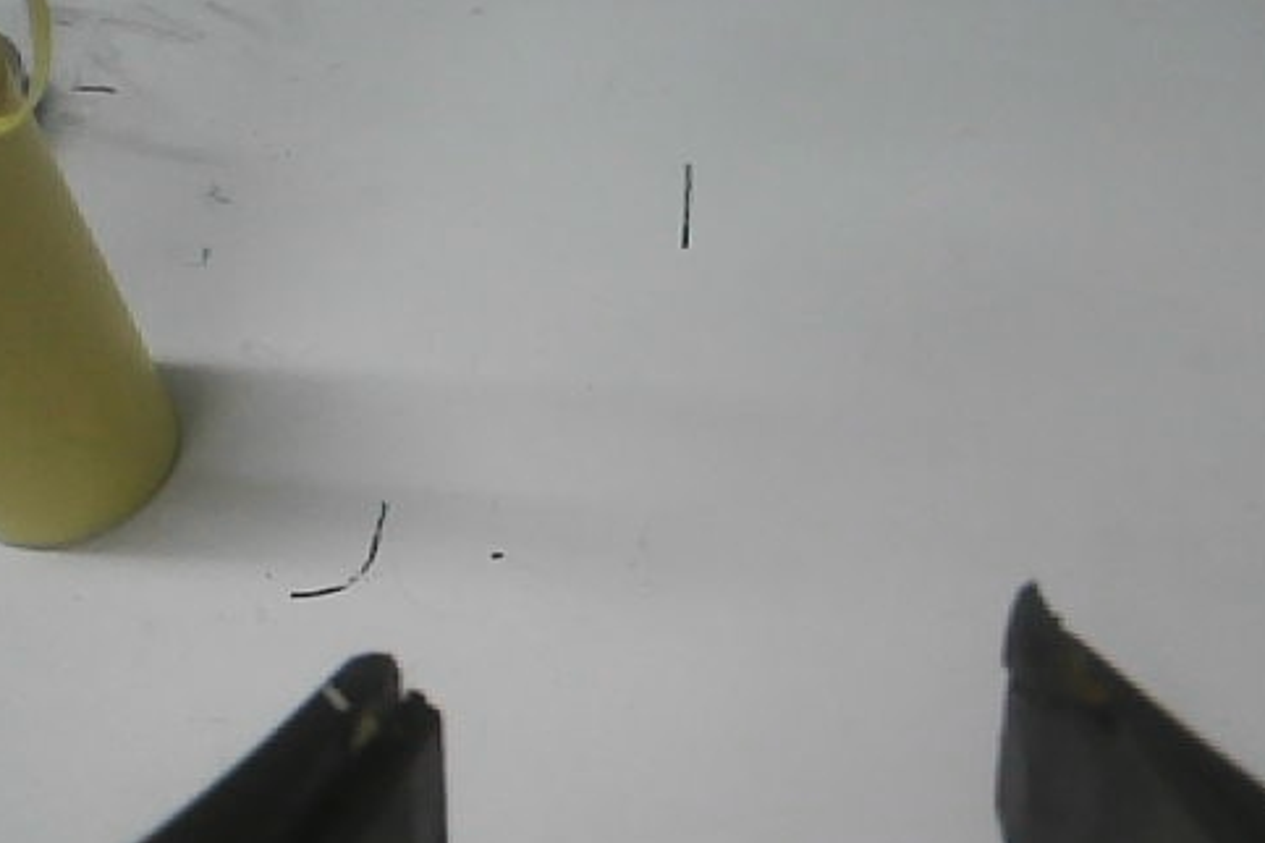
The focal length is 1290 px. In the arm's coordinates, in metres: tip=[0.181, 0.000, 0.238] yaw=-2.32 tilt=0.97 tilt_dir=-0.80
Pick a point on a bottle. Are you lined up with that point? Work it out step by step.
Bottle: pixel (6, 370)
Going straight down, the gripper lands: below the image
Offset right in the image ≈ -0.151 m
Offset up in the image ≈ 0.135 m
Image right, in the arm's axes = (cos(yaw), sin(yaw)) = (cos(-2.32), sin(-2.32)) = (-0.681, -0.732)
Image up, in the arm's axes = (-sin(yaw), cos(yaw)) = (0.732, -0.681)
Move = offset right * image right + offset up * image up = -0.151 * (-0.681, -0.732) + 0.135 * (0.732, -0.681) = (0.202, 0.019) m
Target = tip + move = (0.181, 0.000) + (0.202, 0.019) = (0.383, 0.019) m
Length of the move = sqrt(0.202^2 + 0.019^2) = 0.203 m
Lined up (within 0.02 m)? 0.203 >= 0.02, so no
